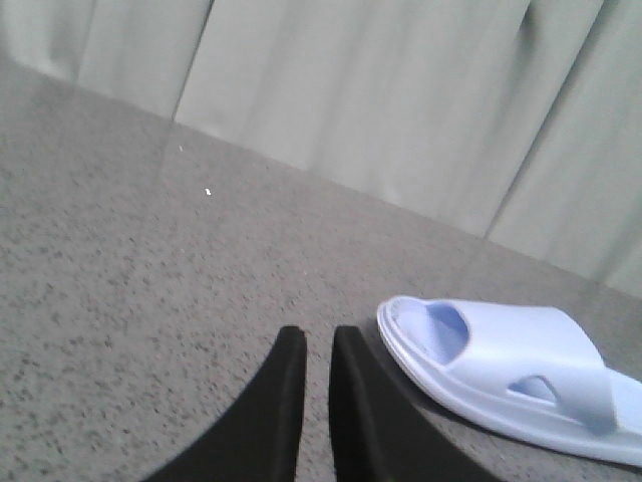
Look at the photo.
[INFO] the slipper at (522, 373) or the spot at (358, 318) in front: the slipper at (522, 373)
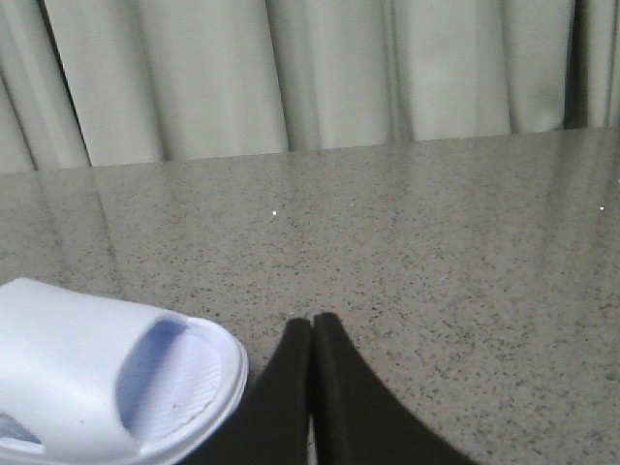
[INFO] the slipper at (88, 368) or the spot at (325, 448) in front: the spot at (325, 448)
